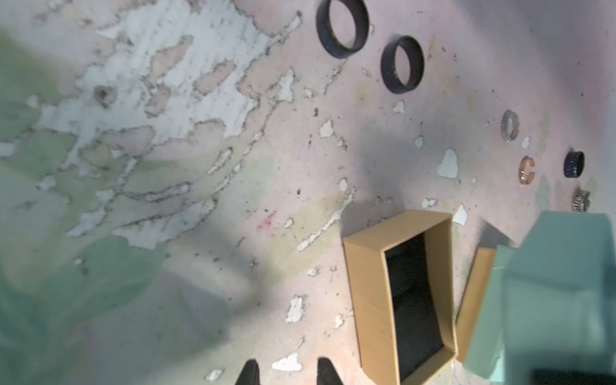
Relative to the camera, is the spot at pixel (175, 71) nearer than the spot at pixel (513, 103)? yes
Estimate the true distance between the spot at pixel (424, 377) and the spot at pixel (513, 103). It's about 7.2 inches.
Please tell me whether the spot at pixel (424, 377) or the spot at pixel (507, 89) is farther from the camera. The spot at pixel (507, 89) lies farther out.
